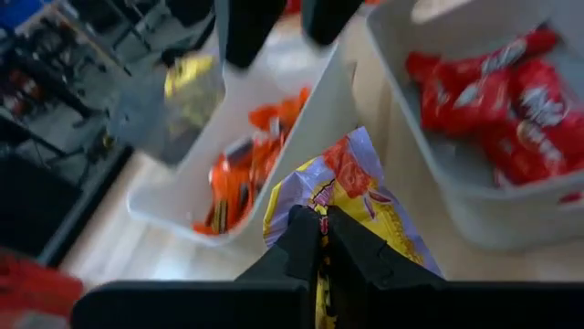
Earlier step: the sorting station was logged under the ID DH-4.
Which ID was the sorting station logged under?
DH-4
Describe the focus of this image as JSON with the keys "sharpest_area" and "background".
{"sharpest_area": "the wrapper at the gripper", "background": "blurry"}
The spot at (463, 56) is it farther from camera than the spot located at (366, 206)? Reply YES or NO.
YES
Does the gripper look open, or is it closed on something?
The gripper looks closed on a crinkled, colourful wrapper.
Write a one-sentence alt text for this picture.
A dark gripper holds a colourful wrapper near pale bins of red and orange packets.
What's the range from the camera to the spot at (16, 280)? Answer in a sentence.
The depth of the spot at (16, 280) is 27.0 cm.
